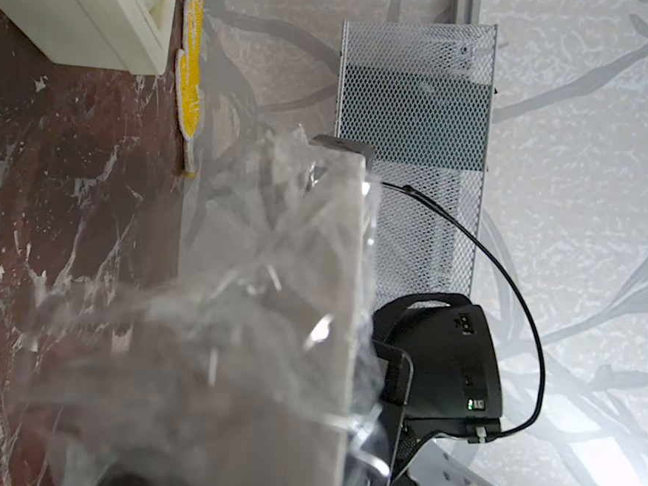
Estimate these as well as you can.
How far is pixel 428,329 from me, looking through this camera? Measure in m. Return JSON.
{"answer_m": 0.310}
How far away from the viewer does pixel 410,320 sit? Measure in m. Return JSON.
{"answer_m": 0.315}
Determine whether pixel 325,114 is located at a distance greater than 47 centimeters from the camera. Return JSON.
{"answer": true}
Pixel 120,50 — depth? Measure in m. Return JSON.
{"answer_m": 0.252}
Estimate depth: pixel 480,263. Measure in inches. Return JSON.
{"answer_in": 31.0}
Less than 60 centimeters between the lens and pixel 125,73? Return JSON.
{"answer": true}
